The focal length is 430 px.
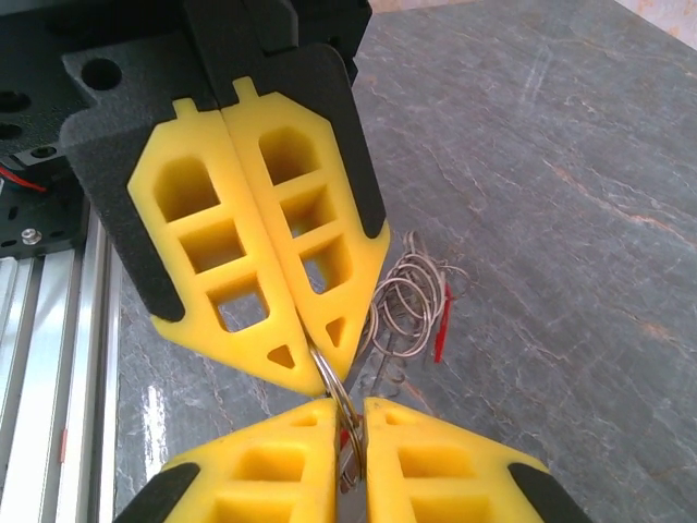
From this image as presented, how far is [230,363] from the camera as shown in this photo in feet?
0.282

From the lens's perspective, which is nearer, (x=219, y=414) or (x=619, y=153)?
(x=219, y=414)

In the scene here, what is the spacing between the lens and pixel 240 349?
0.086m

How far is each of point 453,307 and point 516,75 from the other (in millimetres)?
345

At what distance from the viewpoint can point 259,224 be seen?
8.3 centimetres

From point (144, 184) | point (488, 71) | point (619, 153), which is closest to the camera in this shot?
point (144, 184)

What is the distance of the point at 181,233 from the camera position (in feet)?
0.255

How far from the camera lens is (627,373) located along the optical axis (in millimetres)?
277

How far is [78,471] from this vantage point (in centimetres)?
24.0

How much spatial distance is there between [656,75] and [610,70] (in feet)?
0.170

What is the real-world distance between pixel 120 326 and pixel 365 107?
0.321m

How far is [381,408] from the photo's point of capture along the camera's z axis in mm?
83

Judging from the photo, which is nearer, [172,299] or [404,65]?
[172,299]

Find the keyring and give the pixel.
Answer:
(340,393)

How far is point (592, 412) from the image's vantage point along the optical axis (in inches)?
10.27

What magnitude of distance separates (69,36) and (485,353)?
0.893 feet

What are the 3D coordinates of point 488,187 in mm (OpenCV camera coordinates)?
(123, -63, 385)

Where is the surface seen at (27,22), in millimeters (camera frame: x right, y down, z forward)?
(-54, -39, 70)
